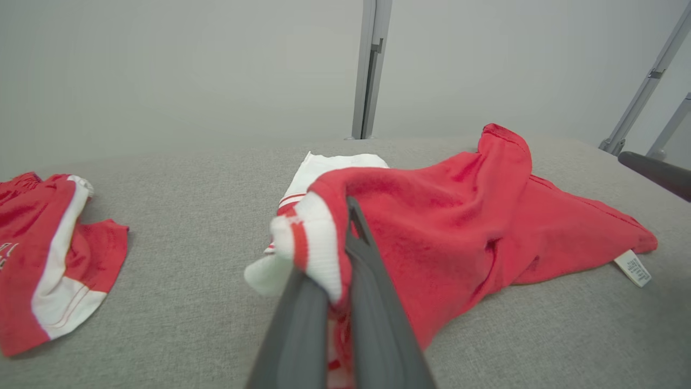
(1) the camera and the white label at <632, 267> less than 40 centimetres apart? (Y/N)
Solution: Y.
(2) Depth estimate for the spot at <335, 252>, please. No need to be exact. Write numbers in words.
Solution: Seven centimetres.
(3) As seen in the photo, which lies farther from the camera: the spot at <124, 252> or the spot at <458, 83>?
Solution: The spot at <458, 83>.
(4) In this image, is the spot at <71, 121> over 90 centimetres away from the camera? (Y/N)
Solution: N.
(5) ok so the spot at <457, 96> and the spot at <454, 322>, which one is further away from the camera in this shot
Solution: The spot at <457, 96>.
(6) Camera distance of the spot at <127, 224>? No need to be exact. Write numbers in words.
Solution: Twenty-five centimetres.
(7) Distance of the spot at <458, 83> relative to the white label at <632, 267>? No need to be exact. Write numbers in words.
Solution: Sixty-four centimetres.
